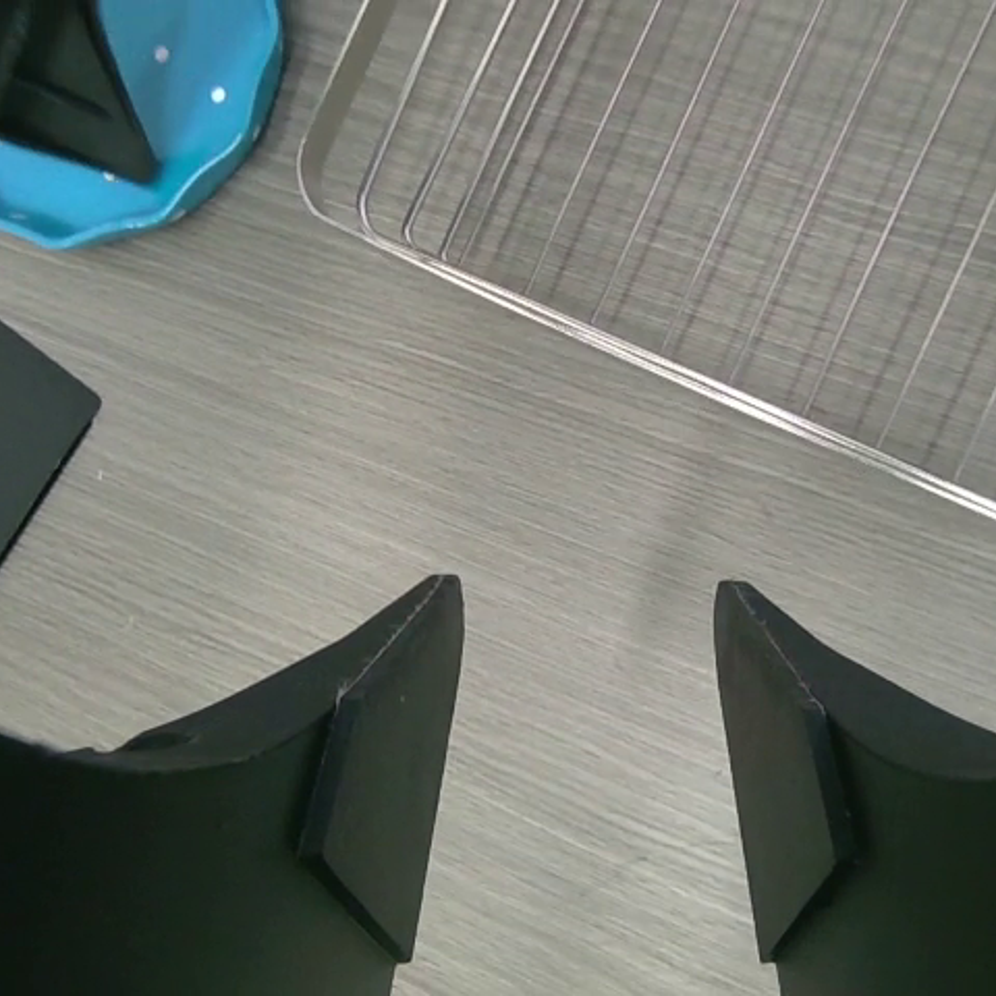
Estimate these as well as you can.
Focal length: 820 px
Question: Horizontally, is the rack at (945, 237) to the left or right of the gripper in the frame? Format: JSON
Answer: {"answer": "right"}

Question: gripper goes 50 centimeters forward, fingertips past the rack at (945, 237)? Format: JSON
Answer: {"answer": true}

